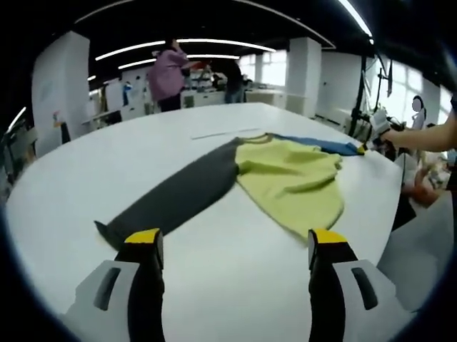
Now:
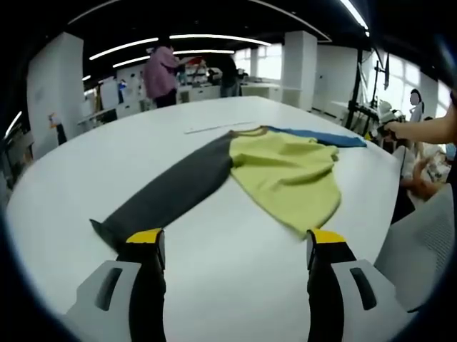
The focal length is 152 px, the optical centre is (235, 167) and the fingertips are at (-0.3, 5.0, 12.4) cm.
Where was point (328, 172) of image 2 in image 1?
[332, 181]
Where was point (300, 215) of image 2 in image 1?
[304, 222]
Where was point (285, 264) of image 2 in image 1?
[289, 269]
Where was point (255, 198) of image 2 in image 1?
[260, 205]
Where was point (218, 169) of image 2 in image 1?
[224, 175]
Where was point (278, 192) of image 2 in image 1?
[283, 200]
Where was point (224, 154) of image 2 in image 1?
[230, 161]
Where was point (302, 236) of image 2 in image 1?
[306, 243]
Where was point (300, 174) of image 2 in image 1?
[305, 182]
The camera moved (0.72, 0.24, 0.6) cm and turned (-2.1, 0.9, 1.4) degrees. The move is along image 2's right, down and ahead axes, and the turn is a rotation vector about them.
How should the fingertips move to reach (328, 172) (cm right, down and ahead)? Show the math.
Match in image 1: (332, 181)
Lens distortion: too large to triangulate
Estimated depth: about 28.4 cm
Right of the camera: about 20.3 cm
Down from the camera: about 1.1 cm
From the fingertips = (right, down, depth) - fingertips = (20.3, 1.1, 28.4) - (-0.3, 5.0, 12.4) = (20.6, -3.9, 16.0) cm
Would the fingertips close on that exact spot? no
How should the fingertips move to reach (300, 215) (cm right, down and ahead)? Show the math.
Match in image 1: (304, 222)
Lens distortion: too large to triangulate
Estimated depth: about 20.9 cm
Right of the camera: about 10.0 cm
Down from the camera: about 7.4 cm
From the fingertips = (right, down, depth) - fingertips = (10.0, 7.4, 20.9) - (-0.3, 5.0, 12.4) = (10.3, 2.4, 8.5) cm
Would the fingertips close on that exact spot? no
